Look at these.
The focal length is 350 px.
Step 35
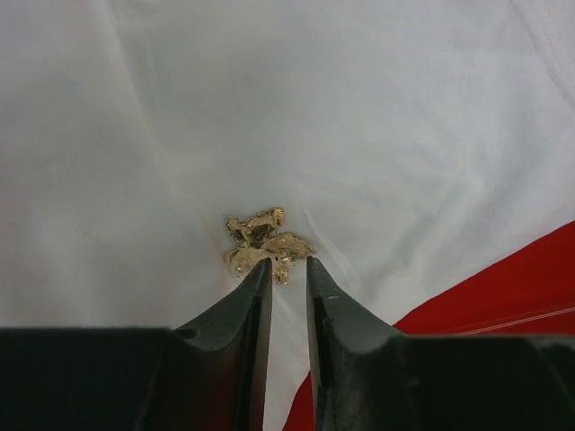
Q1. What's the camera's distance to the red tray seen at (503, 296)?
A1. Roughly 183 millimeters from the viewpoint.

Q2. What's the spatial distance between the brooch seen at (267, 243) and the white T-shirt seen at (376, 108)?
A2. Estimated: 76 millimeters.

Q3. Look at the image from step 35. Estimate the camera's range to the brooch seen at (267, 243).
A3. It's 164 millimeters away.

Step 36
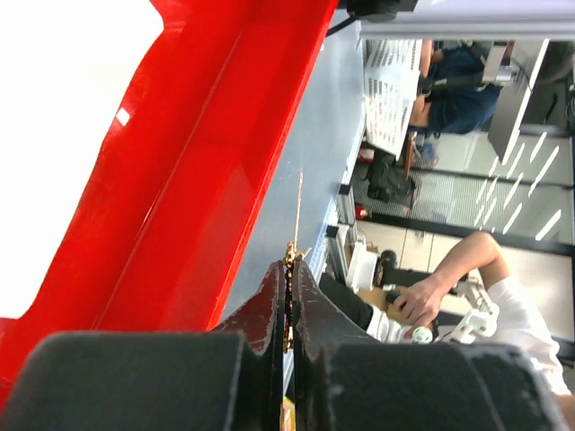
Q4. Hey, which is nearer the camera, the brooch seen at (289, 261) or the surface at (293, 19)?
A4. It's the brooch seen at (289, 261).

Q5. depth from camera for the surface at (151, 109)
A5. Its depth is about 236 millimeters.

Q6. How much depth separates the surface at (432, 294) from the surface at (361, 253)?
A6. 170 millimeters farther.

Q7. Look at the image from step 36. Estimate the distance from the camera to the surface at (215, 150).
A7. 268 millimeters, roughly.

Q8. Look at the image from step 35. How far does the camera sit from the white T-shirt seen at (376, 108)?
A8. The camera is 133 millimeters from the white T-shirt seen at (376, 108).

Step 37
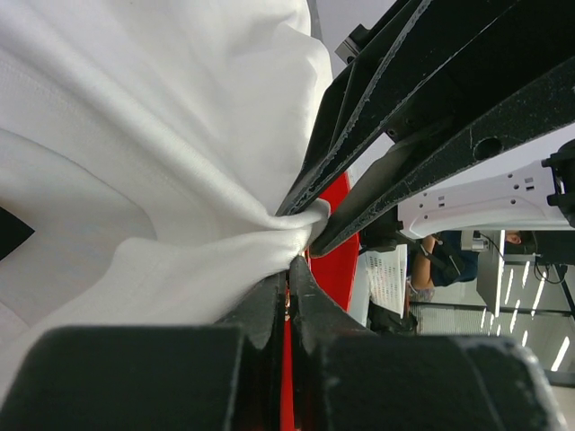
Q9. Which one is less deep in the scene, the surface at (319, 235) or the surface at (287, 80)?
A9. The surface at (319, 235), I think.

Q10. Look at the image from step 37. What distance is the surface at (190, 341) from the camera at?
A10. The surface at (190, 341) sits about 33 millimeters away.

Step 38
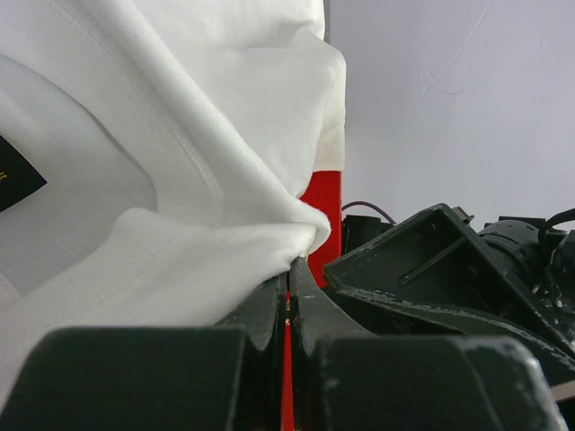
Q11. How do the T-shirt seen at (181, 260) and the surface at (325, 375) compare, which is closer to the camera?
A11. The surface at (325, 375) is nearer.

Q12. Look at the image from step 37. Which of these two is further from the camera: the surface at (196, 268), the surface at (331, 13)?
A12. The surface at (331, 13) is deeper.

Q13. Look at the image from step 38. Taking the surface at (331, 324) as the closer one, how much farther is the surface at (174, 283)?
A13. It's 50 millimeters farther away.

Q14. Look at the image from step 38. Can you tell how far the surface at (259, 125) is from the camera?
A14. The depth is 222 millimeters.

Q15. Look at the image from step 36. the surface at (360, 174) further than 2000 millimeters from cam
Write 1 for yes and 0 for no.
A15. 1

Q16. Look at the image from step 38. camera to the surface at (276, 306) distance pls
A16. I'd estimate 90 millimeters.

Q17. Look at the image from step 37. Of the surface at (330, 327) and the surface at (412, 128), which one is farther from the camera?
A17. The surface at (412, 128) is further.

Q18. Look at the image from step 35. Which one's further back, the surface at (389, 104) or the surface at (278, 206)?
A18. the surface at (278, 206)

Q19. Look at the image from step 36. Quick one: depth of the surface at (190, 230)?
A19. The surface at (190, 230) sits about 241 millimeters away.

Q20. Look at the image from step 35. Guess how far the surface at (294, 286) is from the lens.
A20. It's 174 millimeters away.

